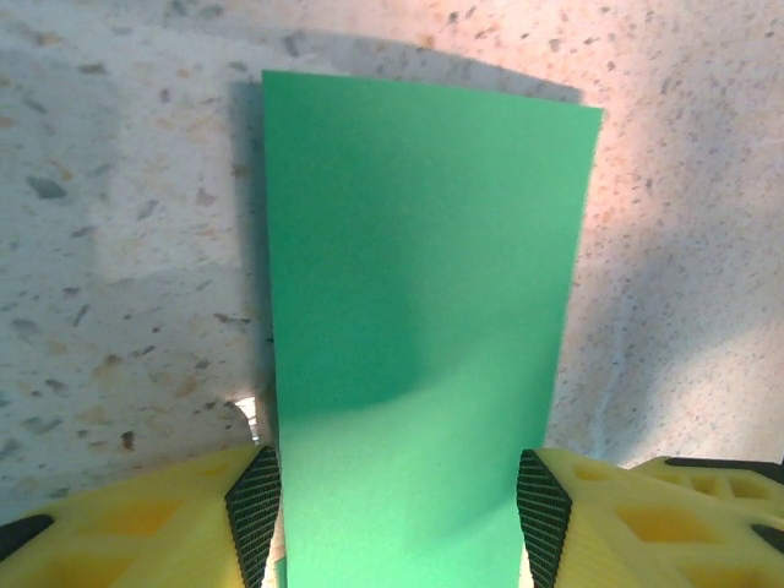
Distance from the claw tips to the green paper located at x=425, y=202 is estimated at 5.5 centimeters.
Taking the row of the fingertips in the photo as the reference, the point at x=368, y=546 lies below it.
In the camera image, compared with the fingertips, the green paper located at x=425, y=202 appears higher.
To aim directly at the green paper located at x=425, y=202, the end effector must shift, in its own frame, up.
